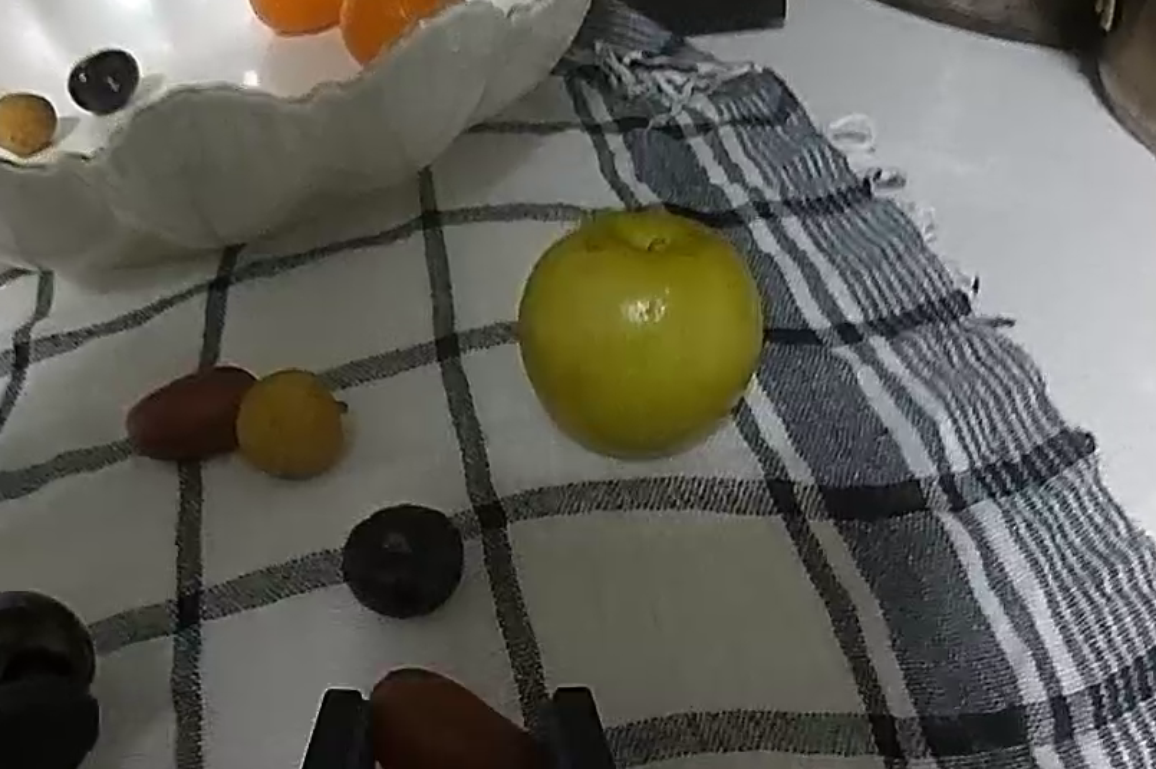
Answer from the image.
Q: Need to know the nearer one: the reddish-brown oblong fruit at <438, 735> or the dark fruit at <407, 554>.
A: reddish-brown oblong fruit
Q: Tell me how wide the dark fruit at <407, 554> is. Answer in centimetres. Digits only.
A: 2.2
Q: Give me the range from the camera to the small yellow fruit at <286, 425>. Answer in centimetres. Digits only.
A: 17.7
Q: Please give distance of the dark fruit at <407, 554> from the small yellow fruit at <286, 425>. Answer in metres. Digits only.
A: 0.040
